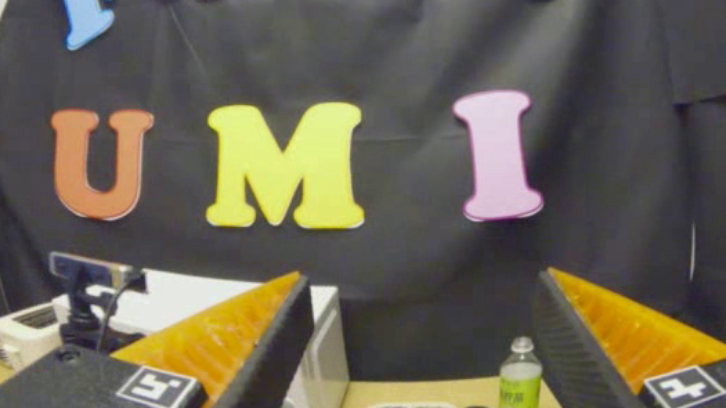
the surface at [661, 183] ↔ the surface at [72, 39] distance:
154.9 cm.
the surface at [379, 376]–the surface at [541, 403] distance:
37.6 cm.
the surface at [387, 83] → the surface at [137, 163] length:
65.5 cm.
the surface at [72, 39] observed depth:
95.1 cm.
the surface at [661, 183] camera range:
82.4 cm.
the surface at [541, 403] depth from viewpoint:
71.5 cm.
